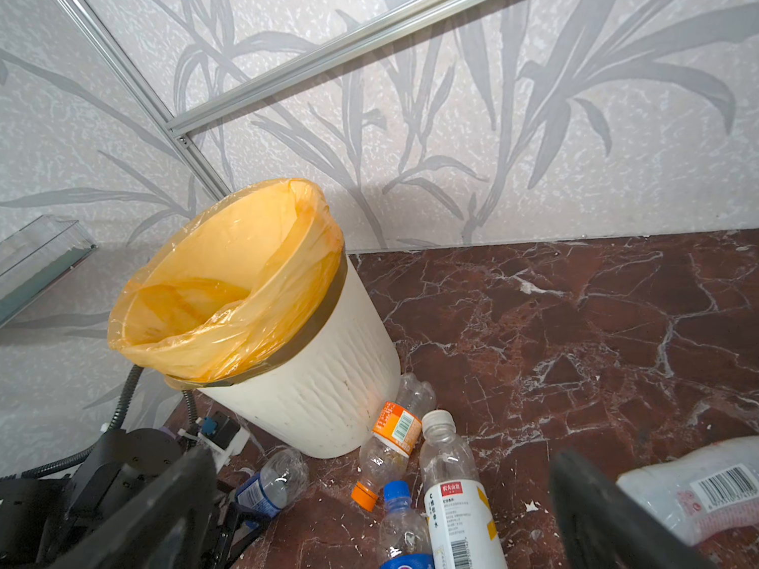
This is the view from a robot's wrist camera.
Q1. Tell me how to nudge the arm so it's aiming right at the white bottle at (740, 482).
A1. Right 29.2 centimeters, then down 17.9 centimeters.

Q2. Question for the scene: gripper goes 15 centimeters ahead in its facing direction — is the white bottle at (740, 482) still beyond it? Answer yes or no.
A2. No.

